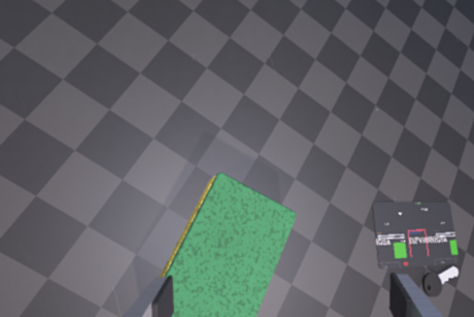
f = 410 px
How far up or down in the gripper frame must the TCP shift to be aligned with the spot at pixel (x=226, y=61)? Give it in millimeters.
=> up 90
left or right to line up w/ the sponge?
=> left
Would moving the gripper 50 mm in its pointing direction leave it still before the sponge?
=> Yes.
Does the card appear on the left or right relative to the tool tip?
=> right
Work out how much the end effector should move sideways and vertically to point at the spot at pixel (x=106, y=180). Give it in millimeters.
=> left 115 / up 10
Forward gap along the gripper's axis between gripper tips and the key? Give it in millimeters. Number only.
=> 190
